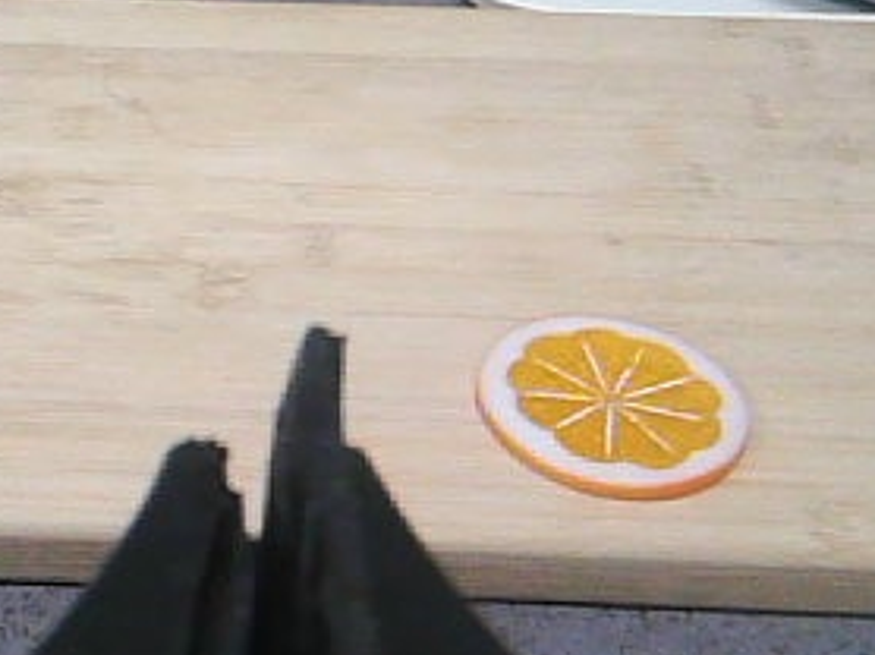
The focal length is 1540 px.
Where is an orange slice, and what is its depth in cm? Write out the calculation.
Position in the image: (599, 401)
Edge pixels: (485, 365), (742, 451)
Size in the image = √((742 − 485)² + (451 − 365)²) = 271 px
Real size ≈ 5.8 cm
Depth = focal length × real size / size in the image = 1540 × 5.8 / 271 = 33.0 cm
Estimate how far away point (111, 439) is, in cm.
33.4
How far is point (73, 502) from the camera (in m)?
0.318
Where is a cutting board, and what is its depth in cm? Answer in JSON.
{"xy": [95, 218], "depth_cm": 40.3}
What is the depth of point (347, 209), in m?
0.410
